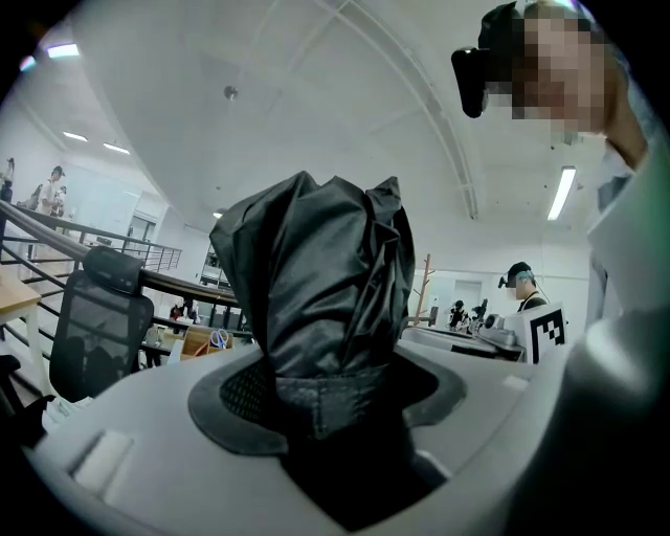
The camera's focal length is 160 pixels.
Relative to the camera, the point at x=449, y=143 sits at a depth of 166 cm.
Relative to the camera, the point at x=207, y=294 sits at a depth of 69 cm.
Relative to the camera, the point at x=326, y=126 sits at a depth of 212 cm.
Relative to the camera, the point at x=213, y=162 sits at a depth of 306 cm.
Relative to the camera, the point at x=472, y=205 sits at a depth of 264 cm.
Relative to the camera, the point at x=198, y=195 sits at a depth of 433 cm.
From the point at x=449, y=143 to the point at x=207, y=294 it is 324 cm.
